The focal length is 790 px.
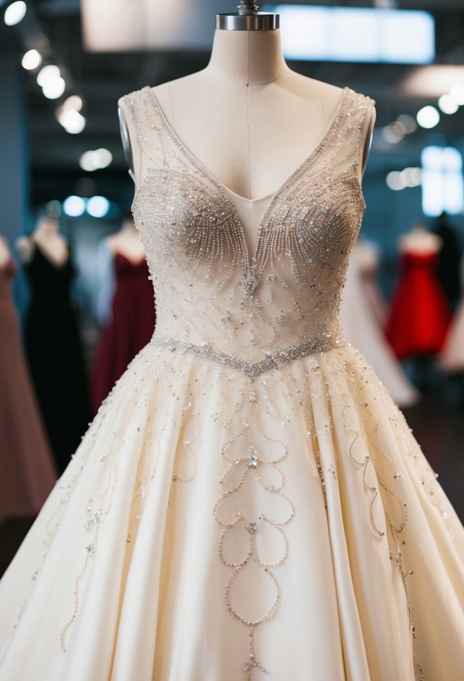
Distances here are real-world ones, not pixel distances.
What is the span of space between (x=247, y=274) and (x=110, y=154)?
32.2 feet

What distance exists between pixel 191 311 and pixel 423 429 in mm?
4490

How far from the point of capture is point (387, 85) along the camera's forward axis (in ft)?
23.6

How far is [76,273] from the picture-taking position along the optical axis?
5.08m

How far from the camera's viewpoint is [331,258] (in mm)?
1628

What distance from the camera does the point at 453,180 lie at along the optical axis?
942cm

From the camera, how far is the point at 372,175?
394 inches

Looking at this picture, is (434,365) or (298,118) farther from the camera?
(434,365)

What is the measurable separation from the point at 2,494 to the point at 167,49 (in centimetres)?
279

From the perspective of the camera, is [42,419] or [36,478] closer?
[36,478]

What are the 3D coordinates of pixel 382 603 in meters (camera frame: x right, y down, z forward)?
(0.26, 0.46, 1.39)

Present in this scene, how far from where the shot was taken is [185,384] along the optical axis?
1.56 metres

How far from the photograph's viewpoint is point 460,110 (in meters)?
7.81

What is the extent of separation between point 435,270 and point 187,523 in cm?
726

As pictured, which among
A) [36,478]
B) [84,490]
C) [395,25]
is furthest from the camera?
[395,25]

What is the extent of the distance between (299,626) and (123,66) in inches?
328

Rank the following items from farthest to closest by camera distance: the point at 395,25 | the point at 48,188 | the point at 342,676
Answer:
the point at 48,188 > the point at 395,25 > the point at 342,676

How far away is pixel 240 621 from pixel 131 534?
0.86 ft

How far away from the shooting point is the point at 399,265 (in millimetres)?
8537

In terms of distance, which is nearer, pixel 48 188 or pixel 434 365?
pixel 434 365

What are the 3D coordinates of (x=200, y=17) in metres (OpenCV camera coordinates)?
(-0.18, -1.90, 4.67)

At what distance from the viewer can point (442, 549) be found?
1606mm

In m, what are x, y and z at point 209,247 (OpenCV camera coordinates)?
(-0.05, -0.19, 1.59)
